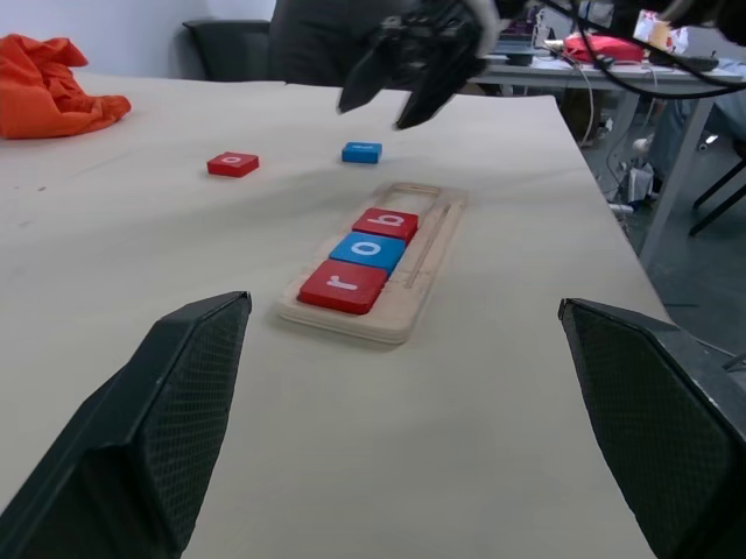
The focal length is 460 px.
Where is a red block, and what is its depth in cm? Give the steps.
Position in the image: (343, 285)
Edge pixels: (308, 279), (379, 294)
Size in the image = √((379 - 308)² + (294 - 279)²) = 73 px
Physical size ≈ 3.4 cm
Depth = focal length · physical size / size in the image = 460 · 3.4 / 73 = 21.4 cm
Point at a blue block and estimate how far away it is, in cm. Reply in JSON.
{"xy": [374, 250], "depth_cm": 23.7}
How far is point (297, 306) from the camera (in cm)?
20.2
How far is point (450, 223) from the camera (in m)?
0.29
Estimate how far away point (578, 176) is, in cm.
37.9
